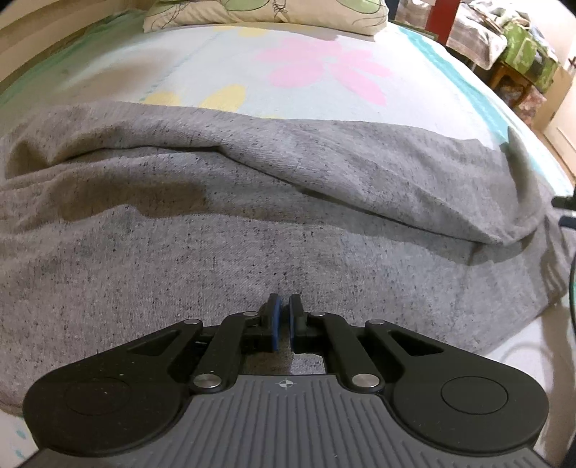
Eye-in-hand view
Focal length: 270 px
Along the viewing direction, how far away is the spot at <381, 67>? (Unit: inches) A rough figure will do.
15 in.
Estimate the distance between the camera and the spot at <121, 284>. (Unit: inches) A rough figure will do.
5 in.
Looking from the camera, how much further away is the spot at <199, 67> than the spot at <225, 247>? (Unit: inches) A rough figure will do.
6 in.
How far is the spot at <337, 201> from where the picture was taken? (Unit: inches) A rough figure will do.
7 in.
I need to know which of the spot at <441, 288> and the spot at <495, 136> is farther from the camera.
The spot at <495, 136>.
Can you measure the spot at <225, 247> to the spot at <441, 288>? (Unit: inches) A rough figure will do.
6 in.
